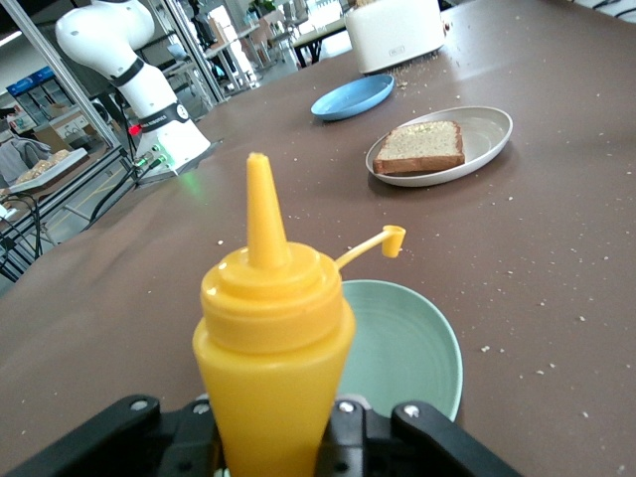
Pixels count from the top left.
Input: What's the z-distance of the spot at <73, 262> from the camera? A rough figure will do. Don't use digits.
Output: Seventy-eight centimetres.
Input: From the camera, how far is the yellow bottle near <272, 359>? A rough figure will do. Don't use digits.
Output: Nine centimetres.
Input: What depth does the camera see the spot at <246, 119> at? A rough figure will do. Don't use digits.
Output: One hundred nineteen centimetres.
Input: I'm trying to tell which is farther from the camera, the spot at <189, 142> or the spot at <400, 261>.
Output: The spot at <189, 142>.
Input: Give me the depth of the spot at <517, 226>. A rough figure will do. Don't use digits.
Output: Thirty-eight centimetres.
